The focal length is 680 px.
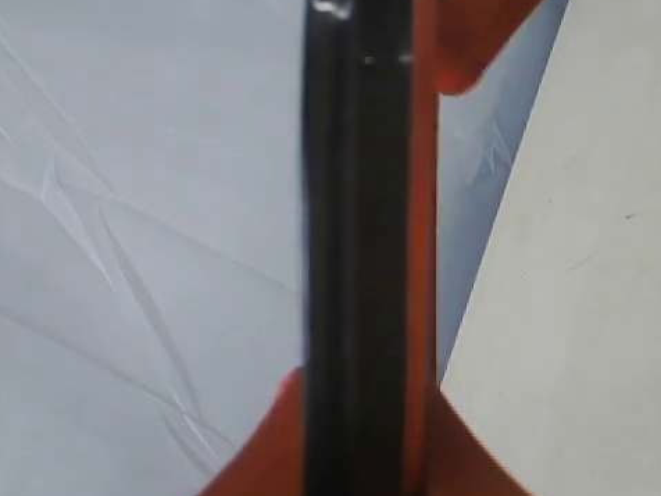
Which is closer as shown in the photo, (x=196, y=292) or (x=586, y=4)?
(x=196, y=292)

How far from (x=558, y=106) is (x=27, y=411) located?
585mm

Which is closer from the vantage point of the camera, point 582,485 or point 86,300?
point 582,485

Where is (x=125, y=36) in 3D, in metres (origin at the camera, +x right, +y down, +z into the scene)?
(-0.174, -0.180, 0.590)

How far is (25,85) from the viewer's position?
551 millimetres

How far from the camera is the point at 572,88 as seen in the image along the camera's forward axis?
72.3cm

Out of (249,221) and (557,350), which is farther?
(249,221)

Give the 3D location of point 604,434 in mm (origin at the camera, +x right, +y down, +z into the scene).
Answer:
(191, 130, 477)

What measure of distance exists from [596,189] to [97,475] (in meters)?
0.489

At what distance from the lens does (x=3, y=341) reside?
53.4 cm

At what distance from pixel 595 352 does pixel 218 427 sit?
1.065 feet

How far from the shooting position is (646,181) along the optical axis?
56.3cm

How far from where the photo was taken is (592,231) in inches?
23.17

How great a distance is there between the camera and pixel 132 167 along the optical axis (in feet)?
1.931

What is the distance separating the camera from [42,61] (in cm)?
55.7

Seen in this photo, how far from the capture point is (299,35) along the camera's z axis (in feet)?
2.204

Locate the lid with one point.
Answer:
(361, 214)

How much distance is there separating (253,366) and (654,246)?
0.356m
